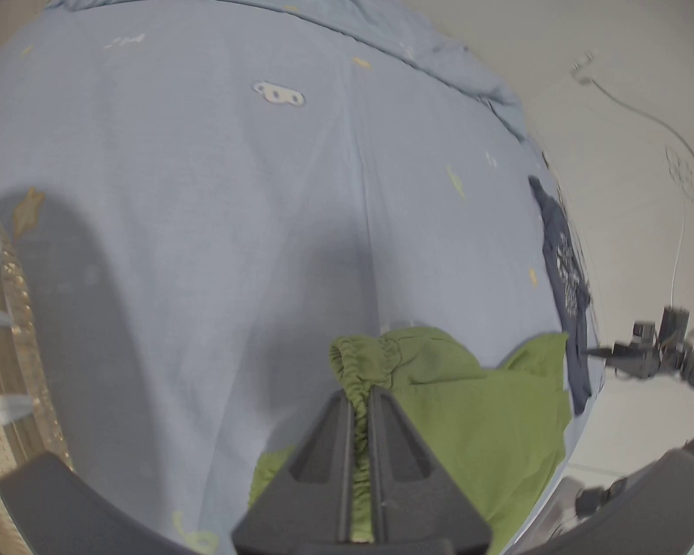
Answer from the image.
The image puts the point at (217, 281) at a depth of 12 centimetres.
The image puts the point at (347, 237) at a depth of 17 centimetres.
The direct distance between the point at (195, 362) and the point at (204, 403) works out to 2 centimetres.
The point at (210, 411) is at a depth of 10 centimetres.
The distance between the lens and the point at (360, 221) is 18 centimetres.
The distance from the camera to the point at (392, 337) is 13 centimetres.
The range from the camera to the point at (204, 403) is 10 centimetres.
